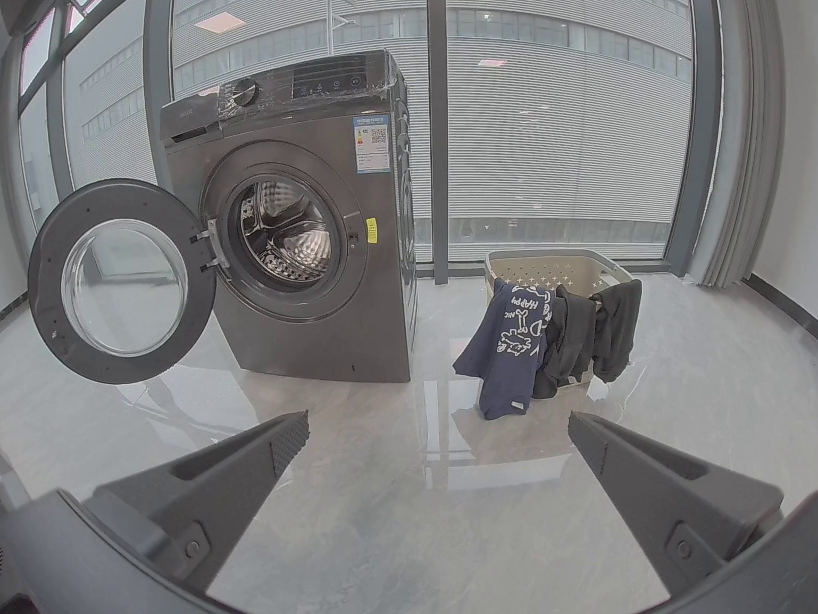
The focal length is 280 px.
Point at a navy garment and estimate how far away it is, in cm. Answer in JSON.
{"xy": [503, 354], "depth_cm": 59.5}
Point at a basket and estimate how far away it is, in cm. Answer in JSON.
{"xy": [585, 272], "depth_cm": 82.1}
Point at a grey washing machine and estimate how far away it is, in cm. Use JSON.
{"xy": [290, 215], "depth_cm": 86.9}
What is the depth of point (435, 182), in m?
1.14
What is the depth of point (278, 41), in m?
0.94
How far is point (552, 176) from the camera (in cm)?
128.2
